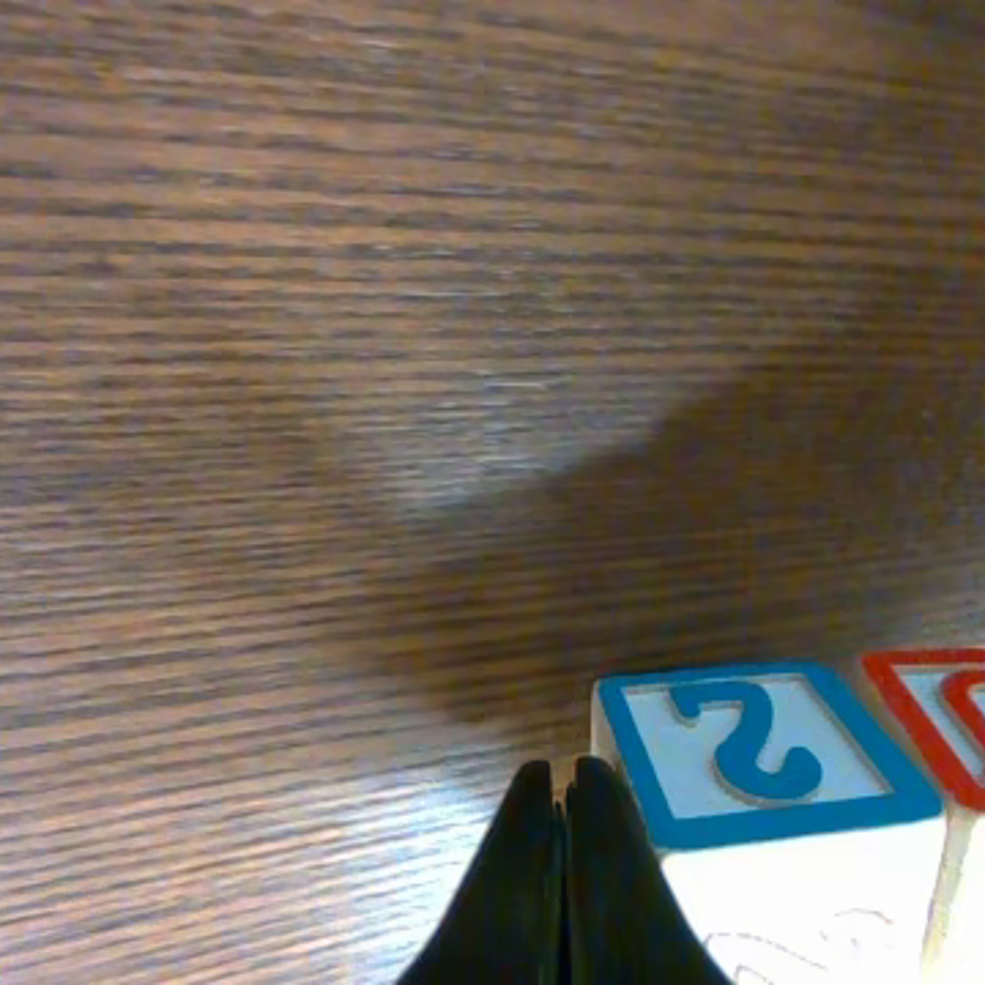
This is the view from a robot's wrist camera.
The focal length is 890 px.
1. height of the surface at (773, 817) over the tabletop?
Its height is 3.0 centimetres.
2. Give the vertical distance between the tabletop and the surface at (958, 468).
Its height is 0.0 centimetres.
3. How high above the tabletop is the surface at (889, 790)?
Its height is 3.2 centimetres.
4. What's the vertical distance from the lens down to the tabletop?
It's 8.4 centimetres up.
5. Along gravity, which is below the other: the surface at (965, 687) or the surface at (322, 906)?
The surface at (322, 906) is lower.
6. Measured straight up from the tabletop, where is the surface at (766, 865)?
It's 3.2 centimetres up.
